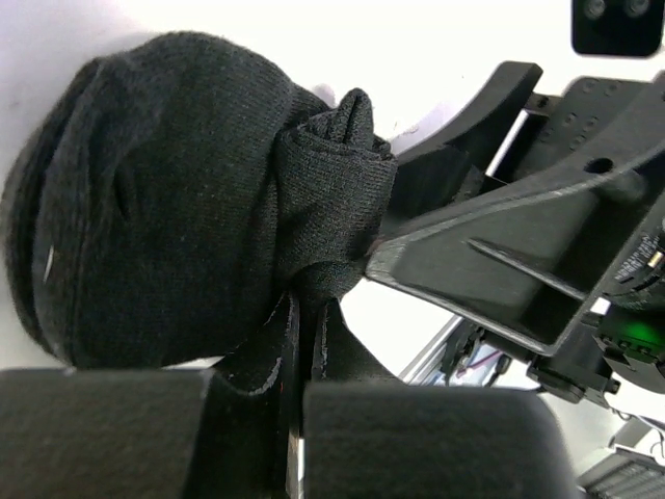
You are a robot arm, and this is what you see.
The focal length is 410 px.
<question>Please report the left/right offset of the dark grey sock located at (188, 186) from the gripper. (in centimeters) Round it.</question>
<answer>The lateral offset of the dark grey sock located at (188, 186) from the gripper fingertips is 3 centimeters to the left.</answer>
